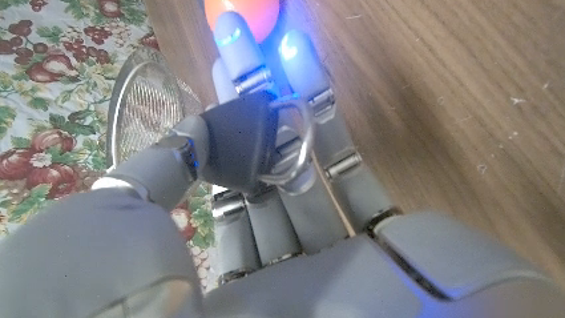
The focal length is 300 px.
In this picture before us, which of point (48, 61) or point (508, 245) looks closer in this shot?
point (508, 245)

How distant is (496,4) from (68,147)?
64.1 cm

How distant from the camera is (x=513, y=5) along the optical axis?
157 mm

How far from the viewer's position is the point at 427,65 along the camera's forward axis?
197mm

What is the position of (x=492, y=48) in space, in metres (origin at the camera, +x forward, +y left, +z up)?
(0.167, -0.112, 0.053)

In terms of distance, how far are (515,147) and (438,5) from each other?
0.088 m

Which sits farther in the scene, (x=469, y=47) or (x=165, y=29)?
(x=165, y=29)

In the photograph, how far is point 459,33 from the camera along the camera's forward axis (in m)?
0.180

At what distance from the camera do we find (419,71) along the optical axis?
0.665 ft

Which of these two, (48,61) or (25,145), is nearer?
(25,145)

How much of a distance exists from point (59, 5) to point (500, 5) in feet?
2.987

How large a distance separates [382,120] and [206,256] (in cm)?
41.6

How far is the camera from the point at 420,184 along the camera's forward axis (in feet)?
0.696

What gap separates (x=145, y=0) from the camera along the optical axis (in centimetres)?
78.9

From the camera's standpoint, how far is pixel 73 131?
57.0cm

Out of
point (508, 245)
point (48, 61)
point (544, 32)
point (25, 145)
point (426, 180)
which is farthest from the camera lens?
point (48, 61)

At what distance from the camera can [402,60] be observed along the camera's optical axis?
21.2cm

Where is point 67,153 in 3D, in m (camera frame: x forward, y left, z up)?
(0.539, 0.397, 0.008)

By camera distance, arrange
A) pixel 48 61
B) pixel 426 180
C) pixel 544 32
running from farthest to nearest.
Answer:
1. pixel 48 61
2. pixel 426 180
3. pixel 544 32

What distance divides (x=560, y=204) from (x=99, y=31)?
34.74 inches

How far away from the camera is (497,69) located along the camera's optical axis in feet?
0.545

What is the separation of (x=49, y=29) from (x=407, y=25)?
2.628 ft

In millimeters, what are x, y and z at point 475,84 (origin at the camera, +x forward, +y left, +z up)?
(176, -109, 38)
